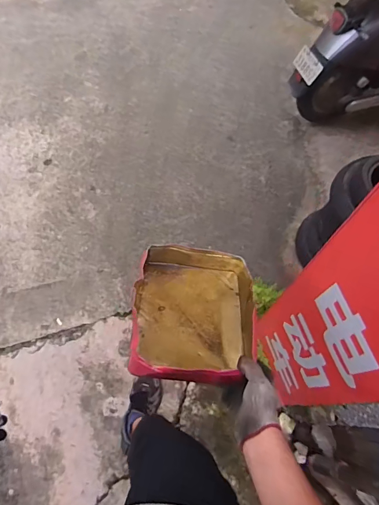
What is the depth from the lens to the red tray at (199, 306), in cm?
72.2
